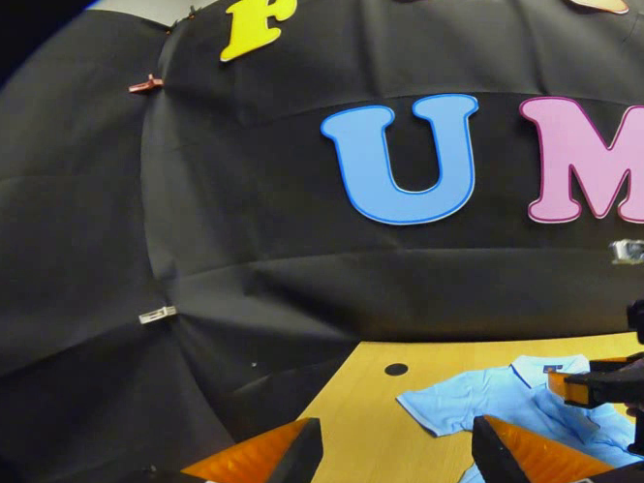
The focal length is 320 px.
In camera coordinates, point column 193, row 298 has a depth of 28 in.
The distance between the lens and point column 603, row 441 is 8 in.
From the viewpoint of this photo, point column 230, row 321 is 28 in away.
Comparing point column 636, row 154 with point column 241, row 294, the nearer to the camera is point column 636, row 154.
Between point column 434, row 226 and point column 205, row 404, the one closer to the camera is point column 434, row 226.
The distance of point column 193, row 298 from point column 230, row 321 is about 4 in.
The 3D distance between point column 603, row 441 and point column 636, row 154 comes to 24 in.
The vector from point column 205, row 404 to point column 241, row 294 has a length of 14 in.
